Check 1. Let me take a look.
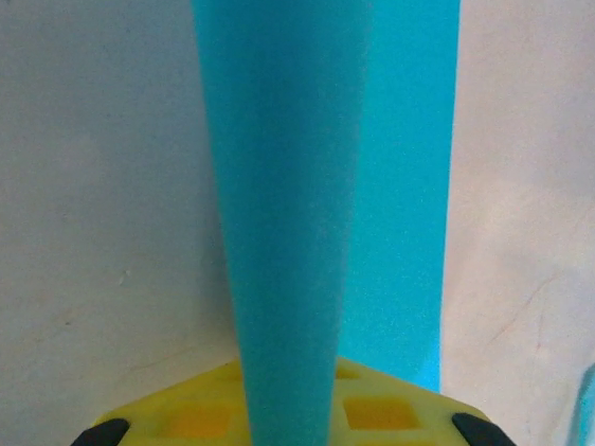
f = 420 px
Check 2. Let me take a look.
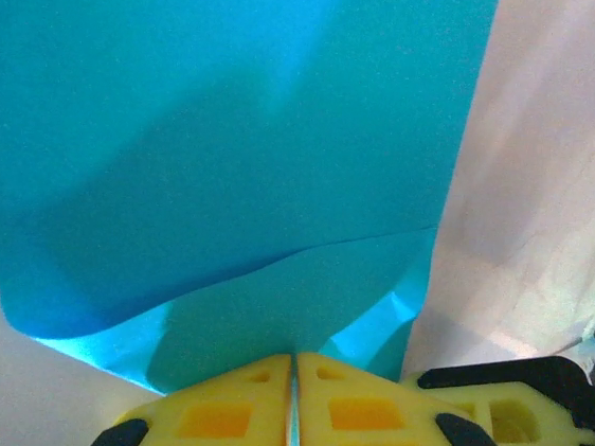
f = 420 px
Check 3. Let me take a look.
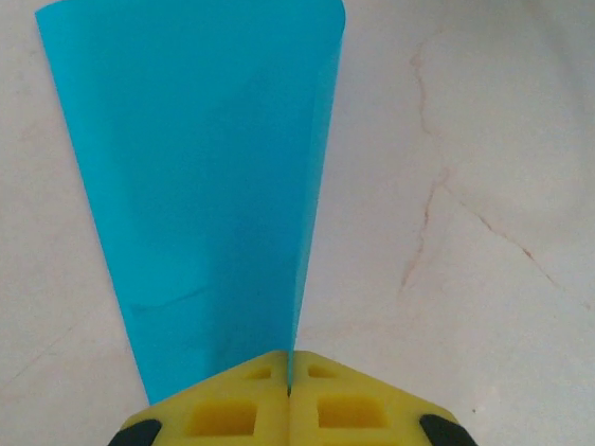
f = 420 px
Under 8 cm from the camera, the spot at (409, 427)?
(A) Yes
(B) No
A
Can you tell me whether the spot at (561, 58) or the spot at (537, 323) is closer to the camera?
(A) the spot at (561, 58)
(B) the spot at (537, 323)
B
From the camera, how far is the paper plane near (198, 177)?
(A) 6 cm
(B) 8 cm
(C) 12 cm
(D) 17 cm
C
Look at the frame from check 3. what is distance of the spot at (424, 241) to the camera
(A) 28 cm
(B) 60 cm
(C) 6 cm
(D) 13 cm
D
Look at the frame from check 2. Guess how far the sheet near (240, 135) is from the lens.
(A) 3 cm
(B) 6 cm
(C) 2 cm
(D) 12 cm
B
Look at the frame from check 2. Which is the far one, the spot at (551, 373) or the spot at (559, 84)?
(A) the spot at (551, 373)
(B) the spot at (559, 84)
B
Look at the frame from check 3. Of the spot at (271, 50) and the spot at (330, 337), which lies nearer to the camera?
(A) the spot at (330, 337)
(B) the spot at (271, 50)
A
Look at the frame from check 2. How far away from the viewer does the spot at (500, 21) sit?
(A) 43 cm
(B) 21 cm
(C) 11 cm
C
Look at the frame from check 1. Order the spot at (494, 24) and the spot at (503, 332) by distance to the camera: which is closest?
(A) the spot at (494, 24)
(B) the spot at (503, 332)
A
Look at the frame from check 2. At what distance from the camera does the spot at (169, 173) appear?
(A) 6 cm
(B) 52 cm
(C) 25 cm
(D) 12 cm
A
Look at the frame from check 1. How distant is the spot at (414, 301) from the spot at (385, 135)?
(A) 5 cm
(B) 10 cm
A
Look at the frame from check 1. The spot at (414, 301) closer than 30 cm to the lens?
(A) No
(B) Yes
B
